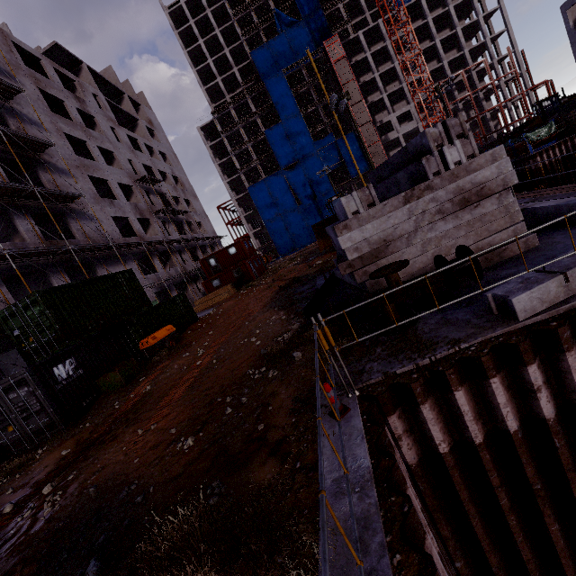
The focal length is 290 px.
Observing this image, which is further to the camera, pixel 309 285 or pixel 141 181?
pixel 141 181

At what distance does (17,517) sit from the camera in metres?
6.12

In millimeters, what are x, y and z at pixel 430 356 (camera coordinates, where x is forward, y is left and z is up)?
(4453, -2206, -1065)

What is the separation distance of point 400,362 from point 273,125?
62410 mm

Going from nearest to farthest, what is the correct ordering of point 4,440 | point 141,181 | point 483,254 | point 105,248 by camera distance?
1. point 483,254
2. point 4,440
3. point 105,248
4. point 141,181

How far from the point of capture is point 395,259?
6867mm

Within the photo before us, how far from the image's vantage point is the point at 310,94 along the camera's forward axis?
198 feet

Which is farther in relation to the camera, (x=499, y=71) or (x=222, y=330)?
(x=499, y=71)

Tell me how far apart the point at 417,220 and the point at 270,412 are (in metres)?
5.21

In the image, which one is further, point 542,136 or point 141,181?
point 141,181

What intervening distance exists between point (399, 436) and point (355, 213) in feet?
15.4

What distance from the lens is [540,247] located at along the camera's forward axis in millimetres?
6348

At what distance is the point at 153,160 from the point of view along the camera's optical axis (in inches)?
1617

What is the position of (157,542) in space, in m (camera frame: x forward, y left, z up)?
(3.14, 1.43, -2.77)

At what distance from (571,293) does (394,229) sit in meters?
3.31

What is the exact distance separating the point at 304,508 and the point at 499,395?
3.05 metres

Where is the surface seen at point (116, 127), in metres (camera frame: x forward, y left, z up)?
(35.03, 20.85, 19.54)

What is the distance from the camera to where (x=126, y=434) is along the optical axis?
701 cm

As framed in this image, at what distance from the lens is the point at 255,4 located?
58031 millimetres

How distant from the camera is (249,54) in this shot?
59.0 metres

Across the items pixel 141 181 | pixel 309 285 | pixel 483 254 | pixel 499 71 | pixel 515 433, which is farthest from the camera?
pixel 499 71

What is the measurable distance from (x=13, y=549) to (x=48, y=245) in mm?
19552

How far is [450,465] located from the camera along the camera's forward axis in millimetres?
4297
